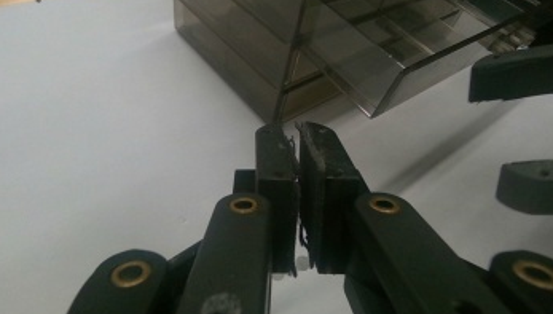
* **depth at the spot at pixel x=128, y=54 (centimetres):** 26.7
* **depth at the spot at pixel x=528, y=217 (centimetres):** 24.4
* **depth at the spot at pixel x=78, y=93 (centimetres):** 23.4
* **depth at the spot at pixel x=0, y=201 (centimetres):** 17.9
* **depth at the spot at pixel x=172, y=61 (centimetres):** 27.2
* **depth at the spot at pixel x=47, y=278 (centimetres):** 16.2
